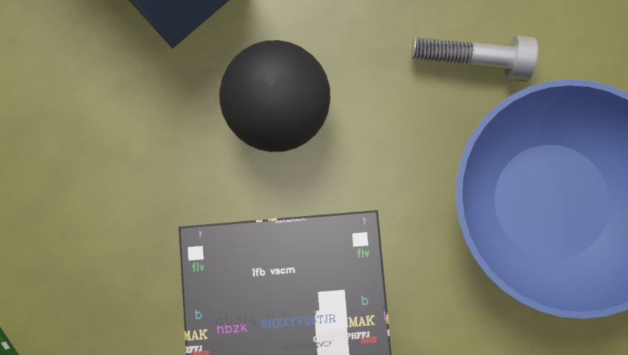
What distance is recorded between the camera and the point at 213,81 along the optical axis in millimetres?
337

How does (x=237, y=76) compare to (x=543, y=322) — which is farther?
(x=543, y=322)

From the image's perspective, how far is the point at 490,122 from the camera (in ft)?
0.988

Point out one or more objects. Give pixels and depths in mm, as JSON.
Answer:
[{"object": "ball", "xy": [275, 95], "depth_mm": 281}]

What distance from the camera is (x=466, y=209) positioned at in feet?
1.000

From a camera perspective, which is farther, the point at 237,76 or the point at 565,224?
the point at 565,224

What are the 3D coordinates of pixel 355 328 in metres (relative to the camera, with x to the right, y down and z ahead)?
(0.013, 0.047, 0.198)

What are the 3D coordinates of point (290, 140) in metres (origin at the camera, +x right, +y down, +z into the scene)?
(-0.011, -0.017, 0.295)

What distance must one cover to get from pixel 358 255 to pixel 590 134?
7.13 inches

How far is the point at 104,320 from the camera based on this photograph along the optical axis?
0.323 m

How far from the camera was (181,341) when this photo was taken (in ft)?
1.055

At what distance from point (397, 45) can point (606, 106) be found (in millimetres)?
109

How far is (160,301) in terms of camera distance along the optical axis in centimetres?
32.4

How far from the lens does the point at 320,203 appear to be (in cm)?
32.9

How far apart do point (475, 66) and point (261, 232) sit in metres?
0.186

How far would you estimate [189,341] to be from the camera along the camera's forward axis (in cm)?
19.8

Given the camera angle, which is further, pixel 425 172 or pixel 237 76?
pixel 425 172

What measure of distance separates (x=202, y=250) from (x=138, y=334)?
144 mm
